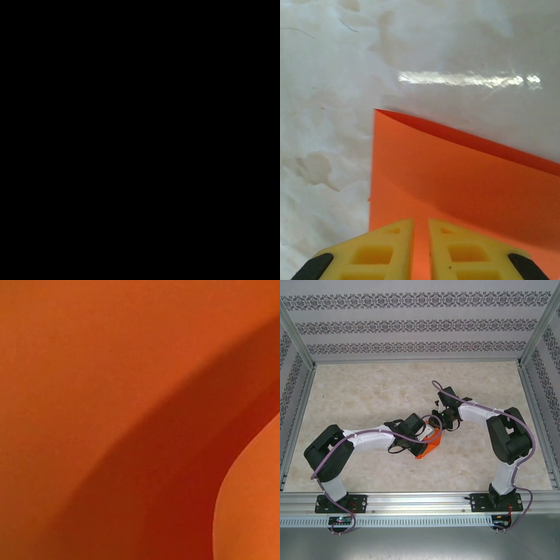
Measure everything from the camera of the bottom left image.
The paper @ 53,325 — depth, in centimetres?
11.1
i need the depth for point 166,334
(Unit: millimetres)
114
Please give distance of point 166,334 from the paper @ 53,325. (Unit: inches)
1.0
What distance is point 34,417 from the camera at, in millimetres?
111
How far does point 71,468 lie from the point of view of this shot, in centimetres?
11.1
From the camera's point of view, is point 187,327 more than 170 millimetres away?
no
